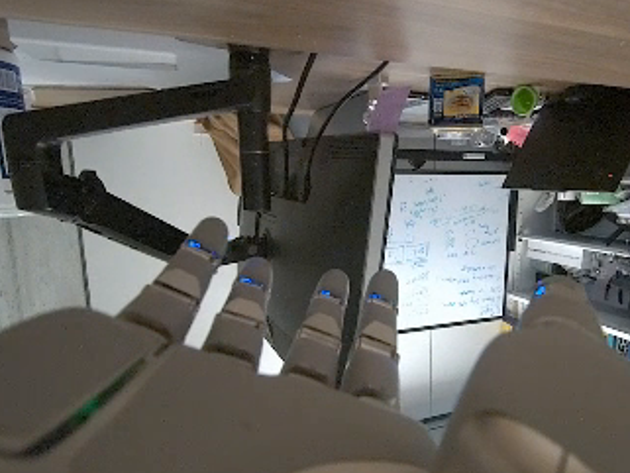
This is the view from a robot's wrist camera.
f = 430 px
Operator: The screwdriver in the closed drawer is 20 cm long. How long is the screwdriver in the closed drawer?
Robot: The screwdriver is 20 cm long.
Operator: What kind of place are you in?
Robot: An office or lab workspace
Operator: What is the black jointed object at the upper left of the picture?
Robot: A monitor arm
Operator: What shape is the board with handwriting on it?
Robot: The board is rectangular.
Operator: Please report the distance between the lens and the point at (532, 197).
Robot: around 2.35 meters
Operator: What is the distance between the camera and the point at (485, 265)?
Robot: around 2.34 meters
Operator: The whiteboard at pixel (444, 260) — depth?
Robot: around 2.26 meters
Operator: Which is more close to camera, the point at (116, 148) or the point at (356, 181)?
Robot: the point at (356, 181)
